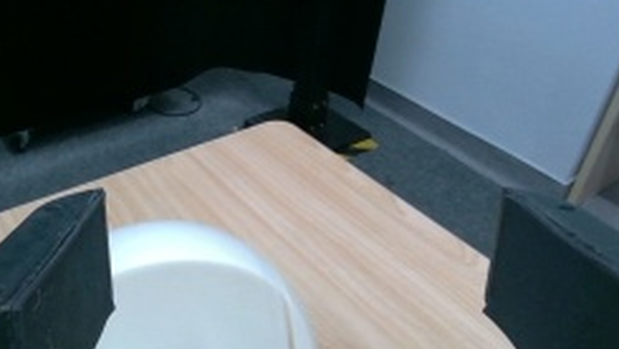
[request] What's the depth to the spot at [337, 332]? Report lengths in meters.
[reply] Maybe 0.427 m.
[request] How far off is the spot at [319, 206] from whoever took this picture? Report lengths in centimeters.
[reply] Roughly 55.2 cm.
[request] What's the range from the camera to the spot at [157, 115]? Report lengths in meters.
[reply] Roughly 1.862 m from the viewpoint.
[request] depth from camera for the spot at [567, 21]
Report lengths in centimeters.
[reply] That's 144.1 cm.
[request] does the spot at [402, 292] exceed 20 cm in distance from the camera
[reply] Yes
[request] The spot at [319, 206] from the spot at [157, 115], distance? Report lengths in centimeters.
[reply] About 143.5 cm apart.
